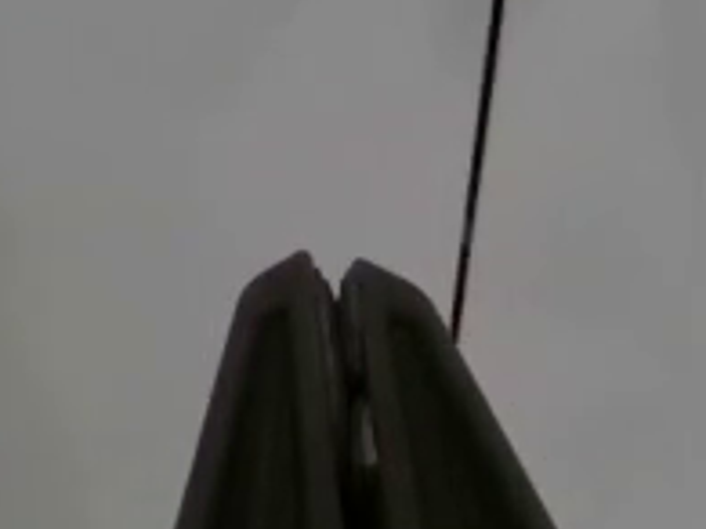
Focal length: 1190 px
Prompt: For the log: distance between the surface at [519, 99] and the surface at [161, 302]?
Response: 0.182 meters.

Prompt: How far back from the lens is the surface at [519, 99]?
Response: 0.434 meters.

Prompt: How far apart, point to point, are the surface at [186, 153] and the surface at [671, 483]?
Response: 0.271 meters.

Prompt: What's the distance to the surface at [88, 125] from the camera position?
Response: 0.461 meters.

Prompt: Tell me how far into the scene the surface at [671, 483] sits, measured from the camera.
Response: 0.555 meters.

